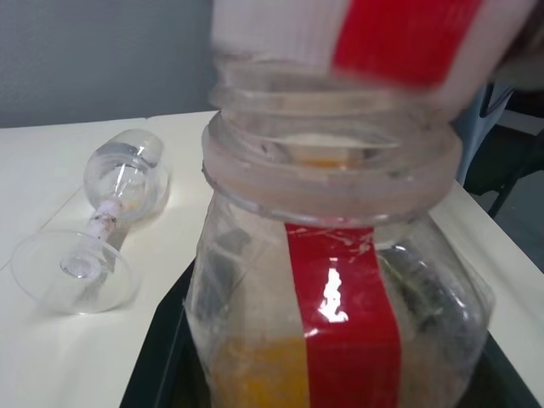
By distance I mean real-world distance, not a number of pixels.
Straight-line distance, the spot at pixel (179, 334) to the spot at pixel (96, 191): 28.9 cm.
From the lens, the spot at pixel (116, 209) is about 29.7 cm away.
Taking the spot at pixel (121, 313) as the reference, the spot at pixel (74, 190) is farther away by 14.3 cm.
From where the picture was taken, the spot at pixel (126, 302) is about 22.8 cm away.
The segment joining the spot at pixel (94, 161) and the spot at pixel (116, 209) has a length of 7.3 cm.
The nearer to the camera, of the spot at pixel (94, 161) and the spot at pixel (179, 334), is the spot at pixel (179, 334).
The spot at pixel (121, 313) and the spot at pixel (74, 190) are 20.4 cm apart.
